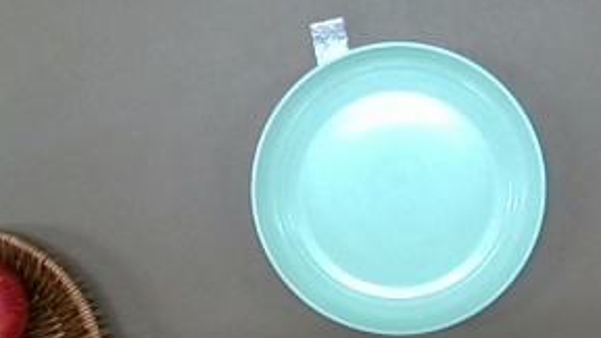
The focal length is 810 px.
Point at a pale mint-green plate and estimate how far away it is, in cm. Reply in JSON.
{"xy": [397, 174], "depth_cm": 56.2}
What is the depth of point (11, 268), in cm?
56.4
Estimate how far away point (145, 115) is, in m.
0.573
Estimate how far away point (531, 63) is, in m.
0.556
